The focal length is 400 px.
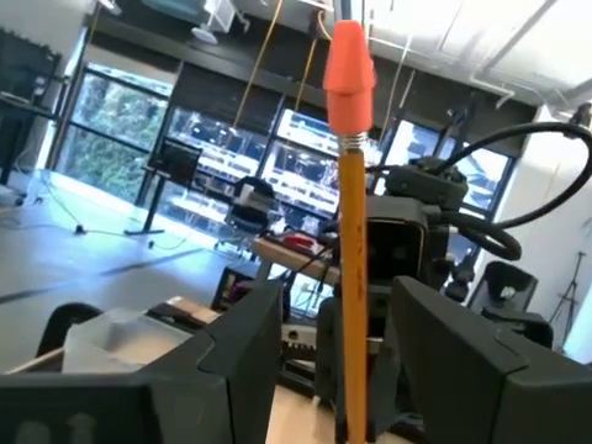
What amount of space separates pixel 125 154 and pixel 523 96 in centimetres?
435.1

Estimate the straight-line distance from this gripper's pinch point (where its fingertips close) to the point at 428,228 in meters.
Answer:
0.158

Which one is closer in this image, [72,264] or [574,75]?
[72,264]

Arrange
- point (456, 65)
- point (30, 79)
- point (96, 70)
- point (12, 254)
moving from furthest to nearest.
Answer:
point (96, 70) > point (456, 65) > point (30, 79) > point (12, 254)

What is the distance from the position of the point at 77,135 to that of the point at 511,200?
479.4 cm

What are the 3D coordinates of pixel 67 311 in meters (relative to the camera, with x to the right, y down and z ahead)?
(-0.322, 0.126, 0.559)

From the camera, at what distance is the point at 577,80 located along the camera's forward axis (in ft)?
12.065

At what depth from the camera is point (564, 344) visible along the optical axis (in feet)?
12.743

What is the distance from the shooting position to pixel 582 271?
12.682ft

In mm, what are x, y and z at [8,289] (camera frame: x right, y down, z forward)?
(-1583, 369, 2182)

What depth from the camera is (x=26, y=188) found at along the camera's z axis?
12.525 ft

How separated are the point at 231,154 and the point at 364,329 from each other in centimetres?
433.8

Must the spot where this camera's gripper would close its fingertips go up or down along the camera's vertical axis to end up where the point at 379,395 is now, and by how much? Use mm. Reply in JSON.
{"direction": "down", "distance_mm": 56}

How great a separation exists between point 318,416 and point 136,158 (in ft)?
14.399

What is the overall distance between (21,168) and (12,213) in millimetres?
626

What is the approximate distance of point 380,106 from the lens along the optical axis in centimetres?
439.5

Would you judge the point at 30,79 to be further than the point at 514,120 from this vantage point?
No

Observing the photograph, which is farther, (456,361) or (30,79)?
(30,79)

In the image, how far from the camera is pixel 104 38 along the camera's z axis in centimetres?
447.8

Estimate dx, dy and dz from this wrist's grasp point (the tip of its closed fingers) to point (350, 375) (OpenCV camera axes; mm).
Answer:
(8, 33, 27)

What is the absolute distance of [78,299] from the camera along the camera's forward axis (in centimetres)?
235.1

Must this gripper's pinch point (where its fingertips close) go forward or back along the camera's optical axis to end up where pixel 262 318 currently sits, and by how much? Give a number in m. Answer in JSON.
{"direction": "back", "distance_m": 0.030}

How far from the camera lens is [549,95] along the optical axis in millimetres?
4092

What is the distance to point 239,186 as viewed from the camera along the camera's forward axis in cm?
398.6

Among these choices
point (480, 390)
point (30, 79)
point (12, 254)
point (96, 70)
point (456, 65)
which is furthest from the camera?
point (96, 70)

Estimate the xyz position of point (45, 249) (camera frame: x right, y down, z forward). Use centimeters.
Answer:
(-181.8, 20.1, 288.3)

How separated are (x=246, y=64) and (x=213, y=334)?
465.6 cm
